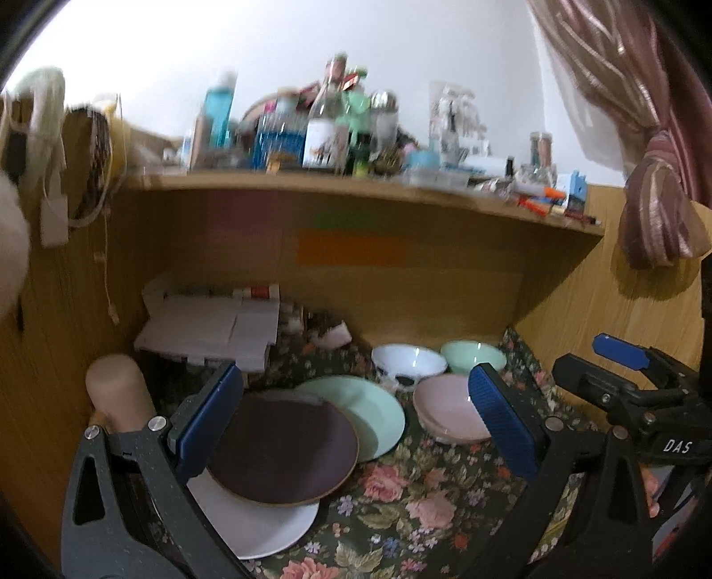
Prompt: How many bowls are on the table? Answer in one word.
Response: Three

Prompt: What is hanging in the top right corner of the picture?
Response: A tied-back pinkish curtain

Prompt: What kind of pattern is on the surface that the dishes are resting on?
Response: Flowers on a dark background

Prompt: Of the floral tabletop at (x=423, y=503) and the brown plate at (x=283, y=450), which has the smaller depth?
Response: the floral tabletop

